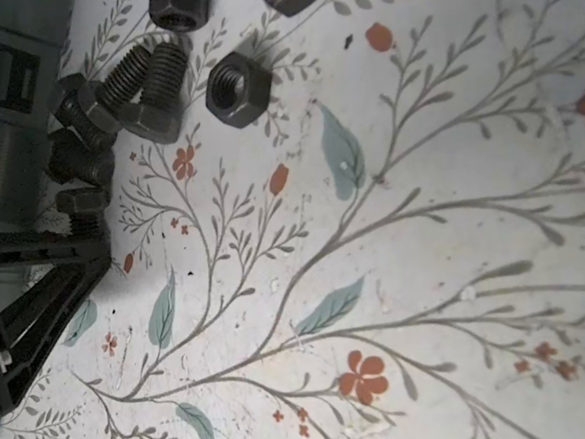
1. Which one is closer up, the spot at (28, 51) or the spot at (345, 308)? Tell me briefly.
The spot at (345, 308).
2. The spot at (416, 428) is how far from the spot at (82, 372)? A rough figure will do. Tell me briefly.
Straight line: 17 cm.
3. From this vantage point, how far off is the spot at (435, 328)? A rough figure will do. Tell me briefly.
Roughly 16 cm from the viewpoint.
4. Tell me how far into the scene the spot at (130, 375) sits, measured from the camera. A rough figure will do. Tell me briefly.
About 23 cm from the camera.
5. Determine whether the spot at (190, 214) or the spot at (416, 428) is closer to the camera. Answer in a sentence.
The spot at (416, 428) sits closer.
6. Could you estimate how far the spot at (82, 372) is from the camera? A rough figure will do. Answer in a sentence.
The depth is 25 cm.
